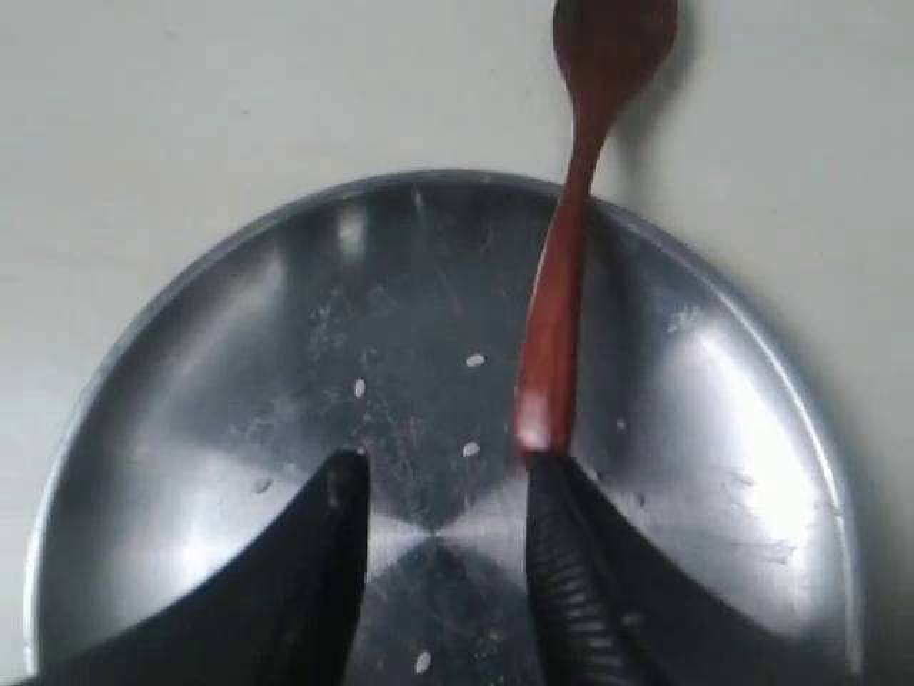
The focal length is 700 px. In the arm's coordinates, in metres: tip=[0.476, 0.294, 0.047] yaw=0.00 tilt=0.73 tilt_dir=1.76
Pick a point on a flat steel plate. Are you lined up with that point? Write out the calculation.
Flat steel plate: pixel (216, 428)
Going straight down, the gripper lands at: (488, 527)
Offset right in the picture ≈ -0.073 m
Offset up in the picture ≈ 0.025 m
Picture right, in the arm's axes = (cos(yaw), sin(yaw)) = (cos(0.00), sin(0.00)) = (1.000, 0.000)
Picture up, in the arm's axes = (-sin(yaw), cos(yaw)) = (0.000, 1.000)
Move = offset right * picture right + offset up * picture up = -0.073 * (1.000, 0.000) + 0.025 * (0.000, 1.000) = (-0.073, 0.025) m
Goal = tip + move = (0.476, 0.294) + (-0.073, 0.025) = (0.403, 0.319) m
Length of the move = sqrt((-0.073)^2 + 0.025^2) = 0.077 m
Lined up (within 0.02 m)? 0.077 >= 0.02, so no
